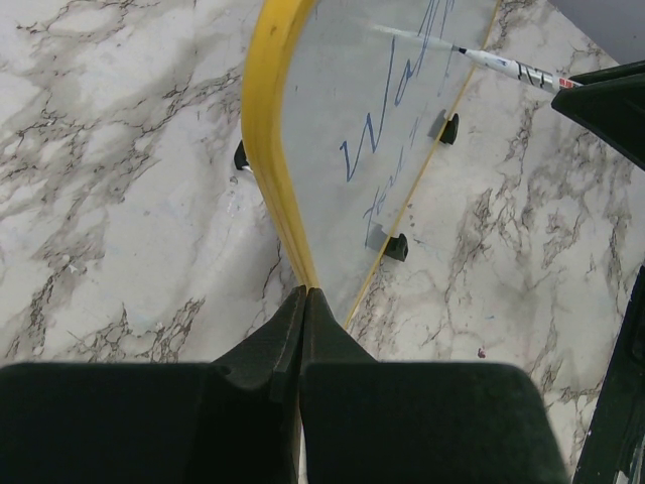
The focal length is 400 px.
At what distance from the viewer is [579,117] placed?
24.5 cm

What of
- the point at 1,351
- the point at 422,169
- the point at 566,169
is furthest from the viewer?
the point at 566,169

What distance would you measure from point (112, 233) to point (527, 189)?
1.341ft

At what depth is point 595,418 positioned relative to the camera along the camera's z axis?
0.392 m

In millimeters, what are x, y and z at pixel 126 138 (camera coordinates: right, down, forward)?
(-162, -88, 319)

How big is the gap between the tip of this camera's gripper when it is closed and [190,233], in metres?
0.199

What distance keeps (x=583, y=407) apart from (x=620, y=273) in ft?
0.525

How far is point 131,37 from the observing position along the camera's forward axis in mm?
338

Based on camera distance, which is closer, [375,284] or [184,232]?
[184,232]

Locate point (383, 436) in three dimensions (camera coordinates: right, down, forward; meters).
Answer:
(0.004, 0.014, 0.030)

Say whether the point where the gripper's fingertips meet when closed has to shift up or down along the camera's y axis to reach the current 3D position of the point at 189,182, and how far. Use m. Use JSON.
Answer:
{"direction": "up", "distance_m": 0.073}

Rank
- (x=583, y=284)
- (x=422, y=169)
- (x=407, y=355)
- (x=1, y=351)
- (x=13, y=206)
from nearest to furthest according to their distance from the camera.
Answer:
(x=1, y=351)
(x=13, y=206)
(x=407, y=355)
(x=422, y=169)
(x=583, y=284)

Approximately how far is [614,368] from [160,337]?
17.65 inches

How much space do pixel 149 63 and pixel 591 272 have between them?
1.609ft

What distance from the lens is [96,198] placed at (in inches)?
11.92

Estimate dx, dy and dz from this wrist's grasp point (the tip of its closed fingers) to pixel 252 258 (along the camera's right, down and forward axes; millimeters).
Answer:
(-54, -9, 179)

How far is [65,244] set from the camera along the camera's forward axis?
0.290 metres

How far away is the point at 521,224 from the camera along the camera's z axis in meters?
0.417

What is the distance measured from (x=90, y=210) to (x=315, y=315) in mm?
263

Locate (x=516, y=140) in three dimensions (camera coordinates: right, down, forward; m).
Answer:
(0.214, -0.119, 0.440)

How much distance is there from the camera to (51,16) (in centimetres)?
32.2

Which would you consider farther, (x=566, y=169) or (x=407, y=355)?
(x=566, y=169)

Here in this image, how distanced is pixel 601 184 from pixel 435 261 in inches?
10.02

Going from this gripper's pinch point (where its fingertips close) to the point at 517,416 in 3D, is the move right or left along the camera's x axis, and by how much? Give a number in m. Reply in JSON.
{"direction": "right", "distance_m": 0.022}

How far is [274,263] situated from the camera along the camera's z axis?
1.090 feet

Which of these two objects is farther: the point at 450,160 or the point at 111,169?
the point at 450,160

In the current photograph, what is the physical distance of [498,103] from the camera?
0.444 m
